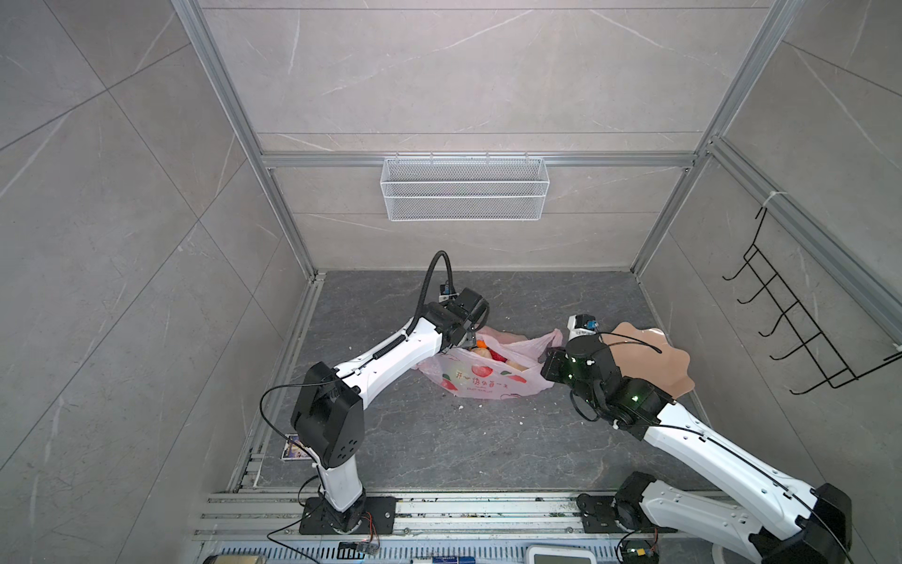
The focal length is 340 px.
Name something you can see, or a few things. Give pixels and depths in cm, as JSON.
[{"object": "black wire hook rack", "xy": [837, 373], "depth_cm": 59.3}]
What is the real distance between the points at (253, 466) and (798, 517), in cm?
100.5
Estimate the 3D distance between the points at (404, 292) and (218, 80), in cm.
71.0
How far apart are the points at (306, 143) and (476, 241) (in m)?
0.58
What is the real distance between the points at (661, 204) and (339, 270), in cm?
110.2
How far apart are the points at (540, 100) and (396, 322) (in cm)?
73.2
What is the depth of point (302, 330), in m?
1.09
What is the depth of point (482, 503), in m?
0.77
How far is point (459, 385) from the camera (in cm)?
89.2
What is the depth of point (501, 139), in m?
0.90
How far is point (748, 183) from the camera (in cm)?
76.9
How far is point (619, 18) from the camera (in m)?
0.72
